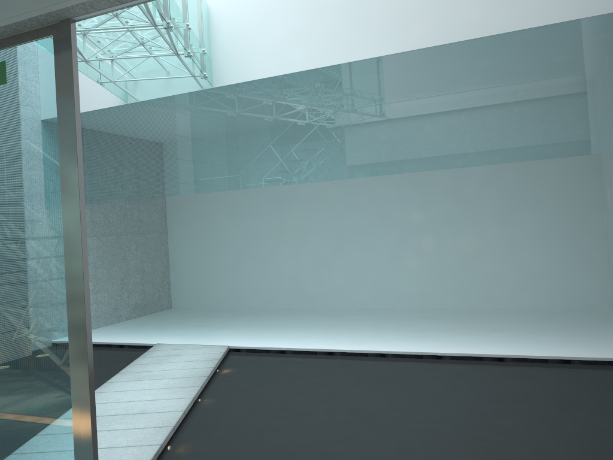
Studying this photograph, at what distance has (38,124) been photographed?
86.3 inches

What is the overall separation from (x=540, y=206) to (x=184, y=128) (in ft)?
14.0

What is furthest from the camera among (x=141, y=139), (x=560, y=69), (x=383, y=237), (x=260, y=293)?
(x=260, y=293)

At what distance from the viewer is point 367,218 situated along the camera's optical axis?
7.21m

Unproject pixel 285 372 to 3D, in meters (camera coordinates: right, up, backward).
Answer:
(-0.17, -1.36, -4.48)

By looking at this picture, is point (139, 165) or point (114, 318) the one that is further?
point (114, 318)

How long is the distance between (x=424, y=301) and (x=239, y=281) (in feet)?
9.08

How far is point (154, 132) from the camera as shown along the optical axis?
5759 mm

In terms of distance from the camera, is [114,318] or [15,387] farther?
[114,318]

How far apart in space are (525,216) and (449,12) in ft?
9.70

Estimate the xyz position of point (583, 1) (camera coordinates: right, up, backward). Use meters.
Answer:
(2.17, 1.65, -4.16)

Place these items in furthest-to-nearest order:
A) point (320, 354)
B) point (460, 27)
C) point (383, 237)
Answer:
point (383, 237) → point (320, 354) → point (460, 27)

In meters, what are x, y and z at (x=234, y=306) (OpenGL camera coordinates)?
(-1.09, -1.43, -8.00)

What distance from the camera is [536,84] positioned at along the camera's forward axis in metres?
4.29

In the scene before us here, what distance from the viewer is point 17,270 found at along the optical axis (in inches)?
88.1

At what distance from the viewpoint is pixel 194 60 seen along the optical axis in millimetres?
4641

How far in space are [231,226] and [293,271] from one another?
1206mm

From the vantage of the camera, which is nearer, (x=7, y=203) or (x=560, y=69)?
(x=7, y=203)

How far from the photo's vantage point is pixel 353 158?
4.89 metres

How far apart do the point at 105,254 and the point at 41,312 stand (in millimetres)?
5287

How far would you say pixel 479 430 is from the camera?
3006 mm

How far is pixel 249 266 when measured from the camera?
25.9ft

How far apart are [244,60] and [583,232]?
14.2ft
